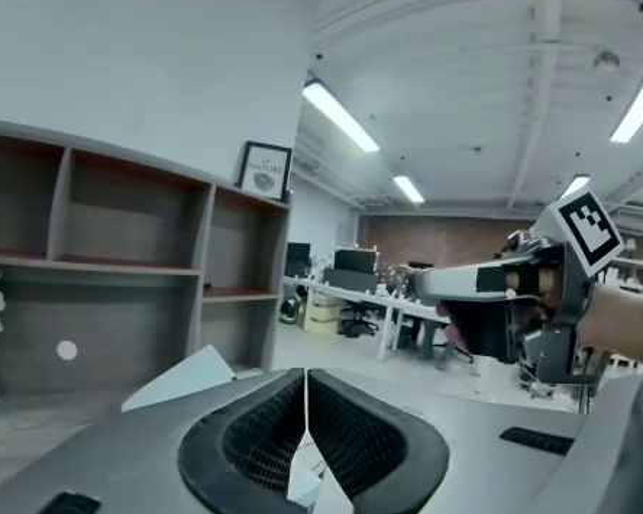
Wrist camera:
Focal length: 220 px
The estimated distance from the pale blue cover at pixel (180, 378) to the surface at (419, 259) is 17.4 ft.
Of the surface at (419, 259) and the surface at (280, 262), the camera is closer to the surface at (280, 262).
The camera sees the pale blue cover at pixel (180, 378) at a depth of 1.1 ft.
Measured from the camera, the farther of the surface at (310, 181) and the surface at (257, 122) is the surface at (310, 181).
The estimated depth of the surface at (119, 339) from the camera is 1.3 ft.
